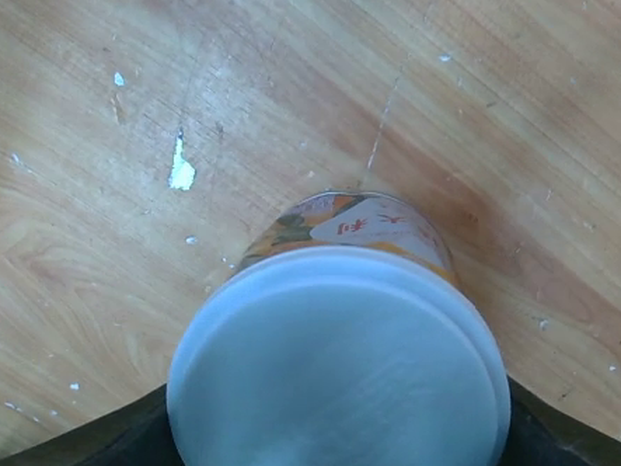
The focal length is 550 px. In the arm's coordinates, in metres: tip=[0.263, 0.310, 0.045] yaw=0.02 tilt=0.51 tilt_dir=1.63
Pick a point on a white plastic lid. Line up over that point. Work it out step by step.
White plastic lid: pixel (338, 400)
Where the gripper would land: (346, 376)
Gap right in the picture ~ 0.001 m
Gap up in the picture ~ 0.020 m (measured in the arm's xy plane; from this camera angle, the point appears below the landing spot)
Picture right, in the arm's axes = (cos(yaw), sin(yaw)) = (cos(0.02), sin(0.02)) = (1.000, 0.020)
Picture up, in the arm's axes = (-sin(yaw), cos(yaw)) = (-0.020, 1.000)
Move = gap right * picture right + gap up * picture up = 0.001 * (1.000, 0.020) + 0.020 * (-0.020, 1.000) = (0.001, 0.020) m
New position = tip + move = (0.263, 0.310) + (0.001, 0.020) = (0.264, 0.330) m
Distance to move = sqrt(0.001**2 + 0.020**2) = 0.02002 m
Lined up already (within 0.02 m)? 0.02002 >= 0.02, so no
